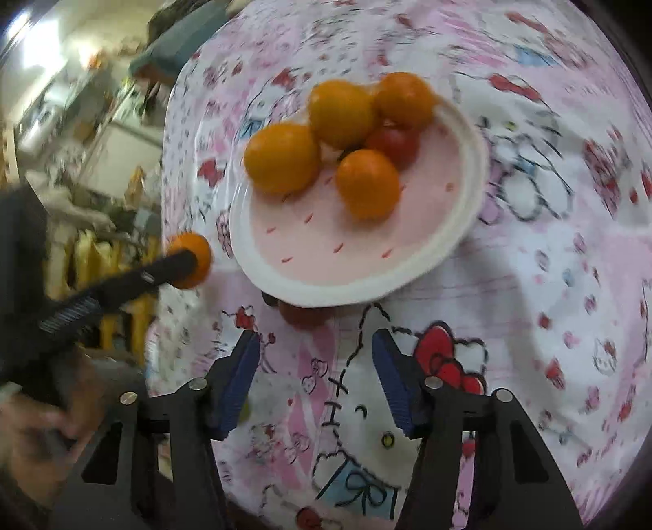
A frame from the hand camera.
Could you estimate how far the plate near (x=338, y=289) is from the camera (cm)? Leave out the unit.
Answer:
13.6
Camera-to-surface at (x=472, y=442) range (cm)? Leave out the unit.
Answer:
8.9
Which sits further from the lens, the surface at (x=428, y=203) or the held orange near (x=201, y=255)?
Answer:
held orange near (x=201, y=255)
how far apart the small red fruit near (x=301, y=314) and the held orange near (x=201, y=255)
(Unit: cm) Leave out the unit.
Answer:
8.3
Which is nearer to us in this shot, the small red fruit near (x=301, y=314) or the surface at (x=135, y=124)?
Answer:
small red fruit near (x=301, y=314)
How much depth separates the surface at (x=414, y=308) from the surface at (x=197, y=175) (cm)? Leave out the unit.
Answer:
13.1
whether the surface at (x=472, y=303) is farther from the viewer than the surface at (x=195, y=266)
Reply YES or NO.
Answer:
NO
